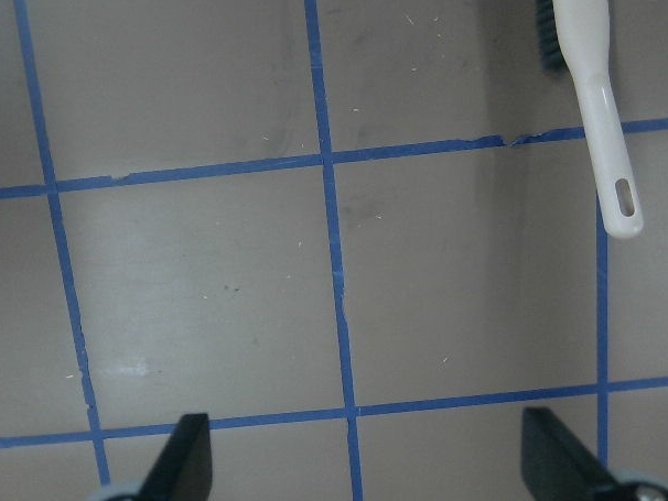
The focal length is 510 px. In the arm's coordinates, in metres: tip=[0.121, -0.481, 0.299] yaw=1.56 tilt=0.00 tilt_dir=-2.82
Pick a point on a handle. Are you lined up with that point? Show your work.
Handle: at (620, 200)
Where the gripper would land: (340, 268)
Gap right in the image ≈ 0.202 m
Gap up in the image ≈ 0.059 m
Image right, in the arm's axes = (cos(yaw), sin(yaw)) = (cos(1.56), sin(1.56)) = (0.011, 1.000)
Image up, in the arm's axes = (-sin(yaw), cos(yaw)) = (-1.000, 0.011)
Move = gap right × image right + gap up × image up = 0.202 × (0.011, 1.000) + 0.059 × (-1.000, 0.011) = (-0.057, 0.203) m
Target = tip + move = (0.121, -0.481) + (-0.057, 0.203) = (0.064, -0.278) m
Length of the move = √((-0.057)² + 0.203²) = 0.211 m
Lined up (within 0.02 m)? 0.211 ≥ 0.02, so no
